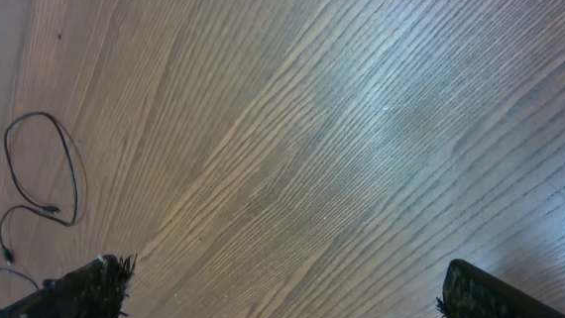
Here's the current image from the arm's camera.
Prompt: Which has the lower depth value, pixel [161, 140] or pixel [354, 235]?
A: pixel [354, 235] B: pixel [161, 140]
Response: A: pixel [354, 235]

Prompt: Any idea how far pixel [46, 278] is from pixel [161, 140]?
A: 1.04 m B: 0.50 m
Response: B: 0.50 m

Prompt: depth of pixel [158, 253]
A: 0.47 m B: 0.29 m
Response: A: 0.47 m

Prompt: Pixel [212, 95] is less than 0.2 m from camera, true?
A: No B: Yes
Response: A: No

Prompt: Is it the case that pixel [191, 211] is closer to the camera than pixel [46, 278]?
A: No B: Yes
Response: B: Yes

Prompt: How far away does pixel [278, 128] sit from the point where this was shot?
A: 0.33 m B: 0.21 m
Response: A: 0.33 m

